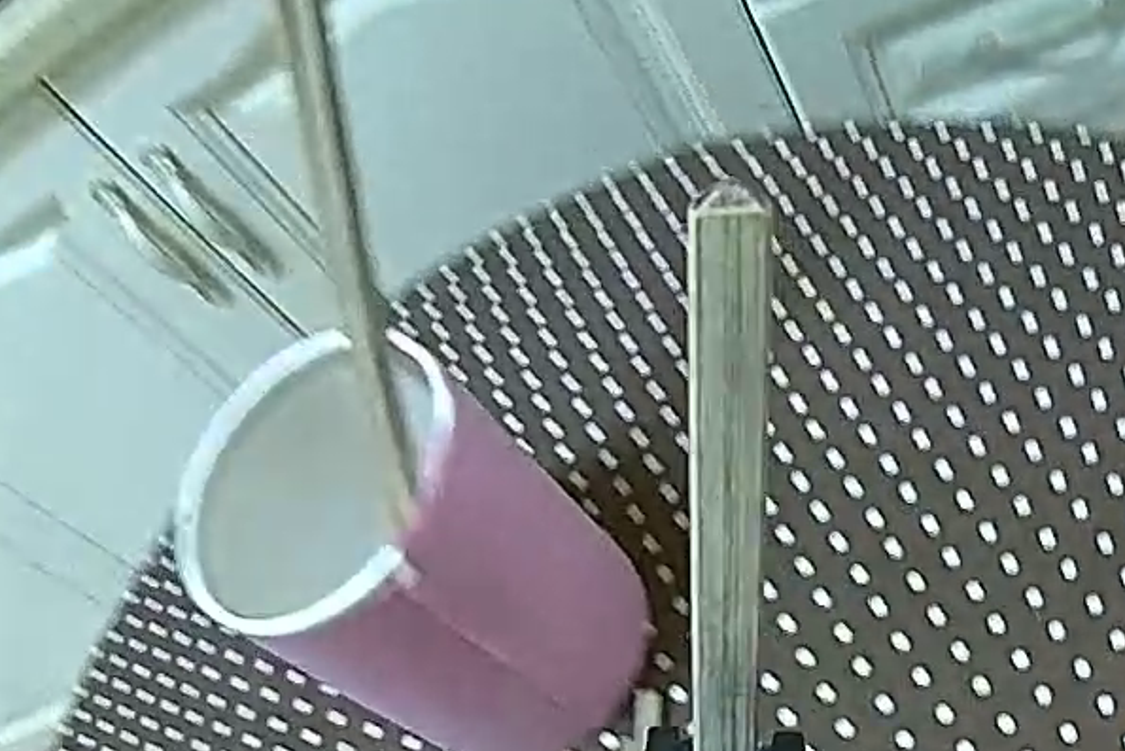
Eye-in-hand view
The span of the pink cup at (492, 621) from edge to edge is 2.8 inches.
Measured along its longest side, the pink cup at (492, 621) is about 5.0 inches.
